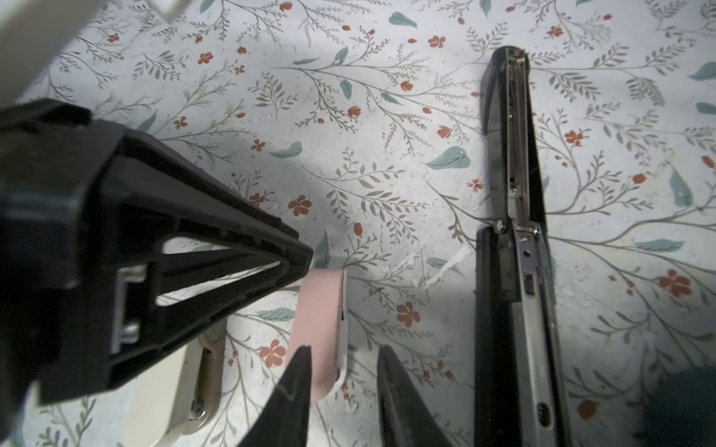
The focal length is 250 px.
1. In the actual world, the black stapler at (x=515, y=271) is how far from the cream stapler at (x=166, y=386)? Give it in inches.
7.4in
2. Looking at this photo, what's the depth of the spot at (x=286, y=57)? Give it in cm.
25.4cm
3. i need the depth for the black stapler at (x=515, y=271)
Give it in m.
0.136m
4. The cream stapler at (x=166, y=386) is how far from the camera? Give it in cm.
12.4cm
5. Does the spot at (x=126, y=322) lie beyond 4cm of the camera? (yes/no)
yes
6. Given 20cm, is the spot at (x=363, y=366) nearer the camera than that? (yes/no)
yes
